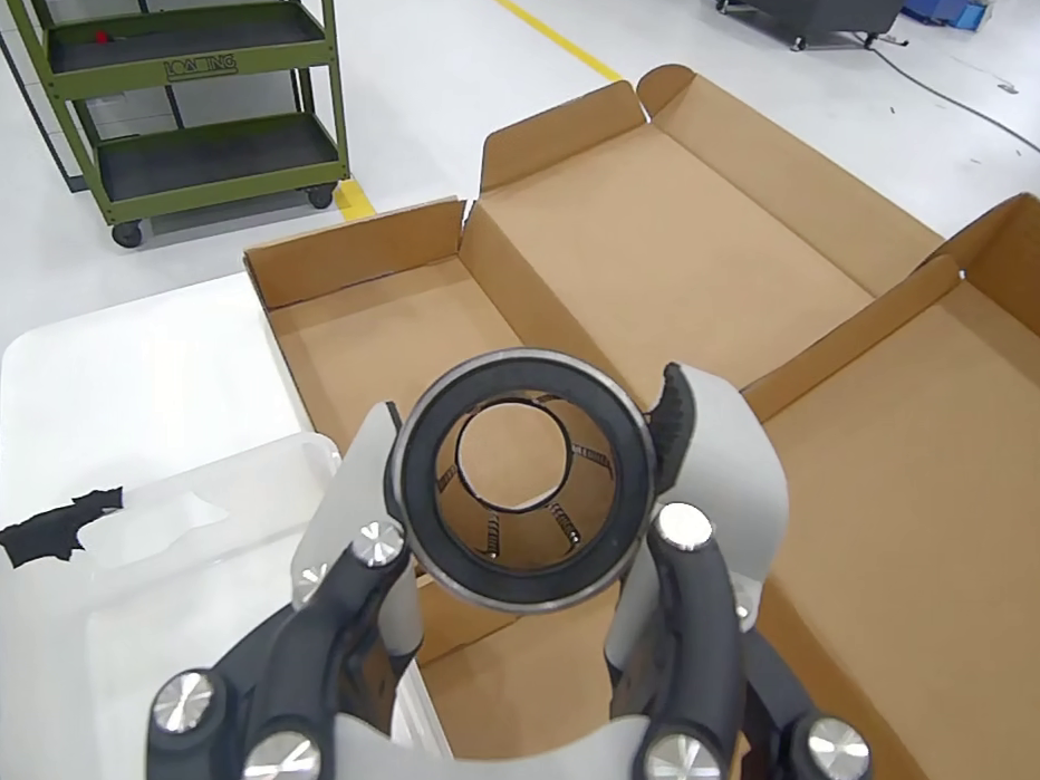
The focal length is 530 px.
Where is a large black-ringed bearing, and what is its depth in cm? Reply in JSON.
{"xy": [492, 378], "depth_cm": 10.6}
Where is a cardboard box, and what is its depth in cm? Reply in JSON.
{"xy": [1002, 578], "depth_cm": 25.6}
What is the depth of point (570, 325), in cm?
43.3
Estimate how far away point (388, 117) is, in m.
1.860
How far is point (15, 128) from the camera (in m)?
1.704
